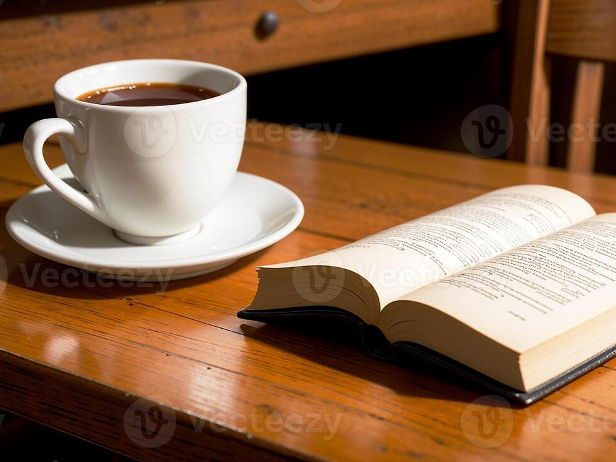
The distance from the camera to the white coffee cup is 0.676 m.
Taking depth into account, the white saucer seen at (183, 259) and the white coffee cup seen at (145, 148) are 0.058 m apart.
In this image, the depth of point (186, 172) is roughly 0.692 m.
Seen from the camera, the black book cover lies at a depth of 0.587 m.
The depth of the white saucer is 0.679 m.
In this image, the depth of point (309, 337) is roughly 0.638 m.
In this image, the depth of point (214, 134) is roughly 0.694 m.
